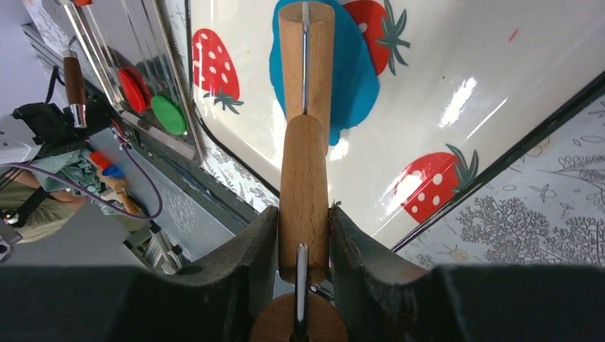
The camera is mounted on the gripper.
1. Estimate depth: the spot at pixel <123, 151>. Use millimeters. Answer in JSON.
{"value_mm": 718}
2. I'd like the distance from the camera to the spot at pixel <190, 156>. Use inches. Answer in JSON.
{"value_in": 18.2}
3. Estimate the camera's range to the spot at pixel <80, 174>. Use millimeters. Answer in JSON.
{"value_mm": 937}
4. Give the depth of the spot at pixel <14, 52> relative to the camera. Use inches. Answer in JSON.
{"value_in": 27.3}
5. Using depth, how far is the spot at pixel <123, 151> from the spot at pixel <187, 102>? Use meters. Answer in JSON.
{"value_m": 0.438}
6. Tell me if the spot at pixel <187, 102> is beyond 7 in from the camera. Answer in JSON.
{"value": true}
